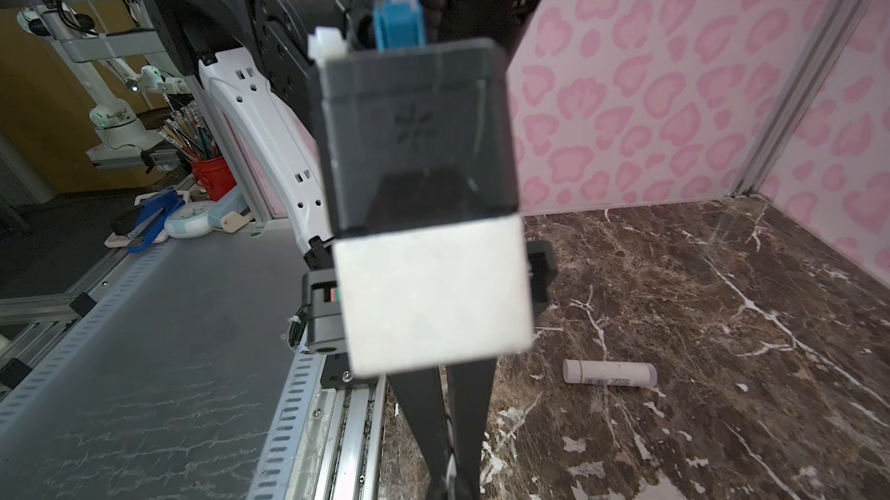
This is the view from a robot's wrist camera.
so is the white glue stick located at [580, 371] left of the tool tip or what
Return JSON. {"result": false}
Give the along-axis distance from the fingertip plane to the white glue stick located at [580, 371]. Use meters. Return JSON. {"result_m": 0.231}
